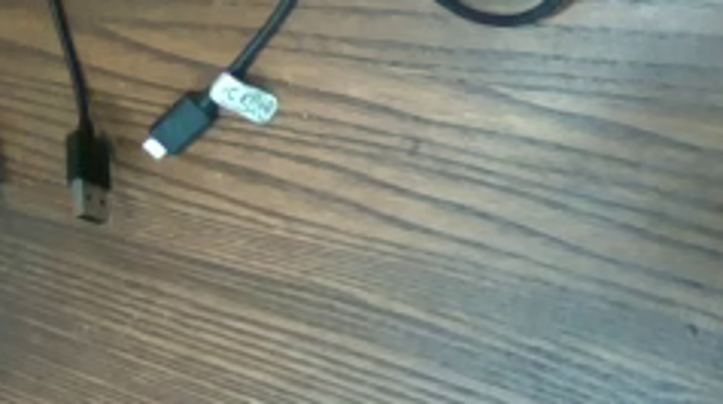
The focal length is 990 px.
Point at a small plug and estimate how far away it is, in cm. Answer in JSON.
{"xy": [189, 116], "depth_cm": 31.6}
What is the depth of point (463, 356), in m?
0.294
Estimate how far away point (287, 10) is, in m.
0.301
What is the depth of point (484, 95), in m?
0.280
